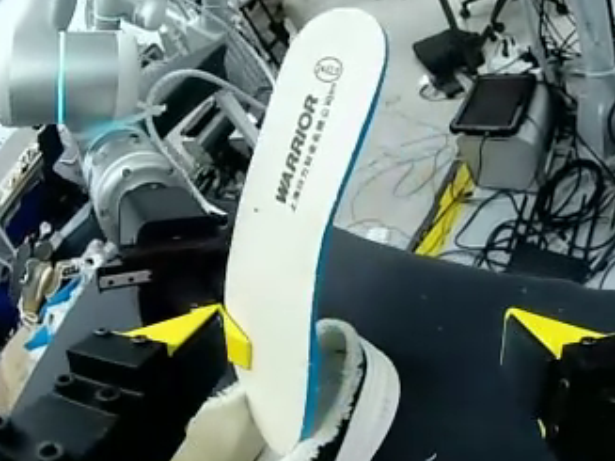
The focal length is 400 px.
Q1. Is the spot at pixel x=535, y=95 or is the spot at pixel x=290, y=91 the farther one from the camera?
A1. The spot at pixel x=535, y=95

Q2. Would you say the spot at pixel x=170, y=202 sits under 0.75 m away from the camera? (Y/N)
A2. Y

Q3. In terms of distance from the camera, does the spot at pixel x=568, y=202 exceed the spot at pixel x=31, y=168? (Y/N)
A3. N

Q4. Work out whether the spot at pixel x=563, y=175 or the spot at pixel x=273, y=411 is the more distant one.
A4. The spot at pixel x=563, y=175

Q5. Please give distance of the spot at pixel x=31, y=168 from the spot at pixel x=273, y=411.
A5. 4.164 m

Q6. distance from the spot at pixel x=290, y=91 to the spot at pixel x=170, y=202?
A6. 0.175 m

